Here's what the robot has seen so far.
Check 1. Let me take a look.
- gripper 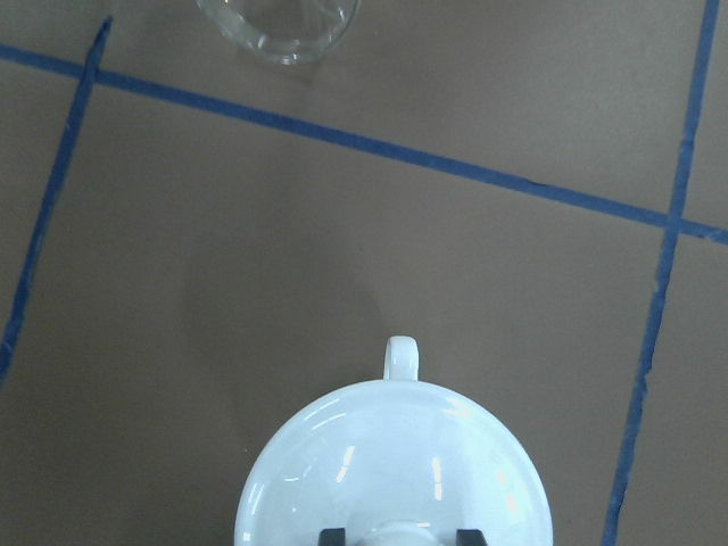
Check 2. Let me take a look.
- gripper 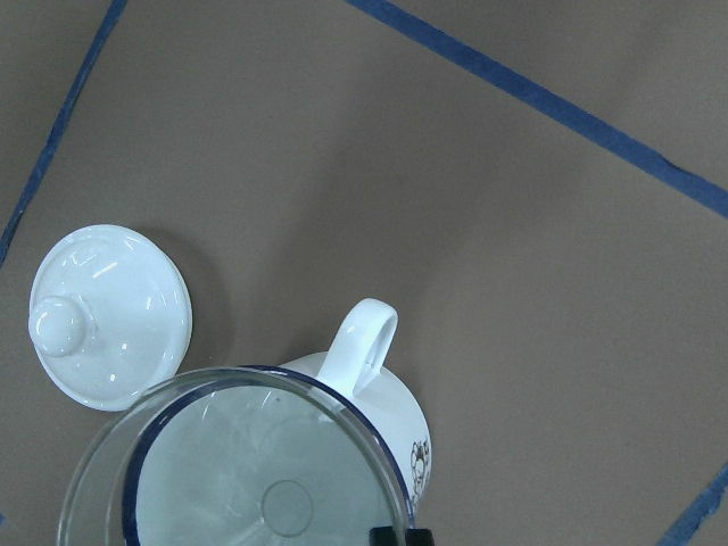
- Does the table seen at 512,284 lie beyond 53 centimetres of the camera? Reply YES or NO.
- NO
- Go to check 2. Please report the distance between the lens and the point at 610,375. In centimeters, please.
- The camera is 24.3 centimetres from the point at 610,375.
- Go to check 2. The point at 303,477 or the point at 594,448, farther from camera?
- Looks like the point at 594,448.
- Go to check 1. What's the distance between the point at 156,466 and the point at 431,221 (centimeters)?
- The distance is about 23.4 centimetres.
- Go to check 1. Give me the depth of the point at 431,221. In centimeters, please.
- It's roughly 34.8 centimetres from the lens.
